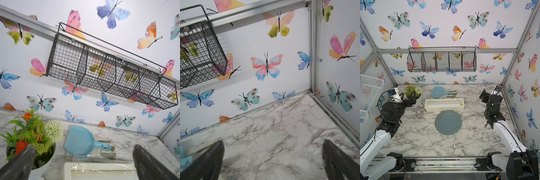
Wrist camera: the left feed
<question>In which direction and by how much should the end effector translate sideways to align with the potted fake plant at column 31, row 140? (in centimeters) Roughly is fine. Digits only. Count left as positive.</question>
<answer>13</answer>
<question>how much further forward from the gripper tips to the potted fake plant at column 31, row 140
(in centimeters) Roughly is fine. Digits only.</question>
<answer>11</answer>
